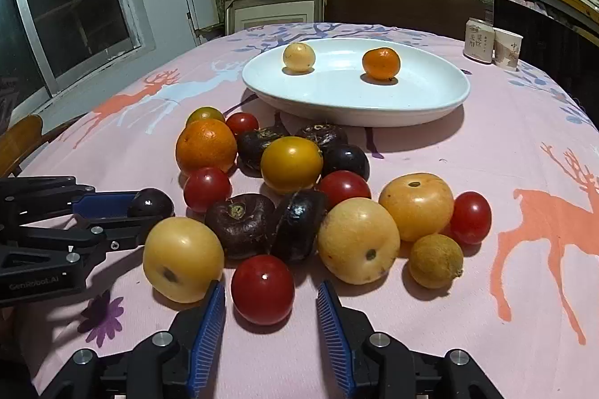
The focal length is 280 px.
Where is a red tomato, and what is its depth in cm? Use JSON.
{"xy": [261, 283], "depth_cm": 11.2}
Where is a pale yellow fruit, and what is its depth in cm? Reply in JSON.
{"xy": [359, 238], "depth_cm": 11.4}
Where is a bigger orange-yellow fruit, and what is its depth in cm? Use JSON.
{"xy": [207, 143], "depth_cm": 18.1}
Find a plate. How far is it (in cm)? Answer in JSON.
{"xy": [428, 87], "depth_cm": 26.2}
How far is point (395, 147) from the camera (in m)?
0.206
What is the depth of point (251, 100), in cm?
29.9
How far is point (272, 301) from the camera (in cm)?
11.1
